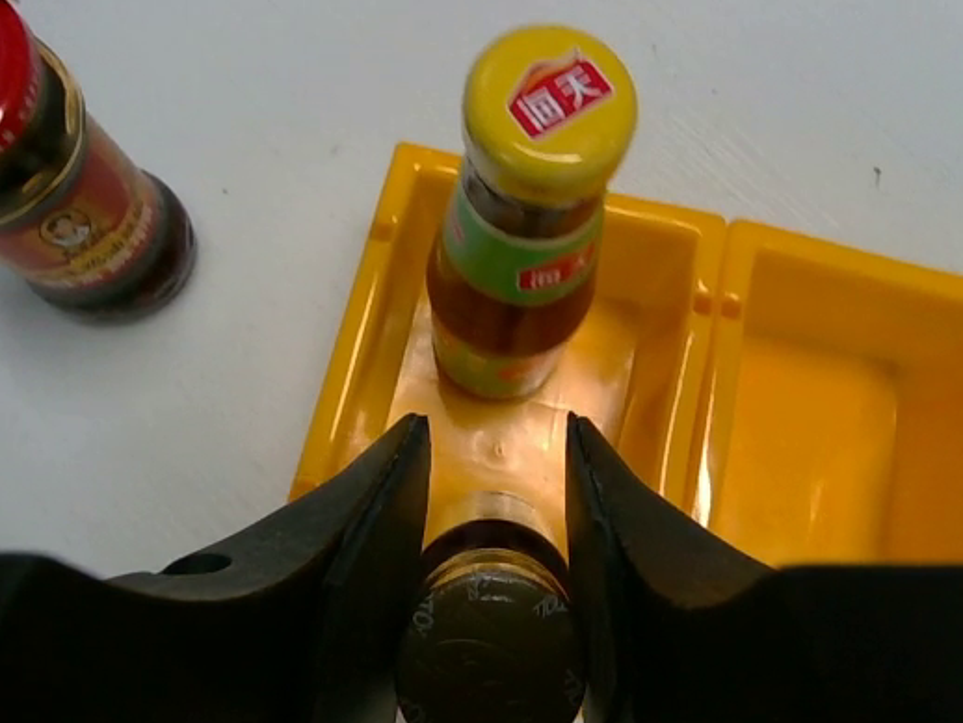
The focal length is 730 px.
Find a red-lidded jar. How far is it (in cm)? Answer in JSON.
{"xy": [45, 175], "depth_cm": 20.9}
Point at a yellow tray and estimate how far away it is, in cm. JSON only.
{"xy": [705, 296], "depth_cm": 24.8}
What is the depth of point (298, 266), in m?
0.319
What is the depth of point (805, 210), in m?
0.345
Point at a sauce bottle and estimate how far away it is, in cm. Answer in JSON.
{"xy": [528, 212], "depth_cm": 14.7}
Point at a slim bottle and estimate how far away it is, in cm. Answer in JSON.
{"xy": [488, 677], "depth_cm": 9.8}
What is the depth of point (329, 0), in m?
0.351
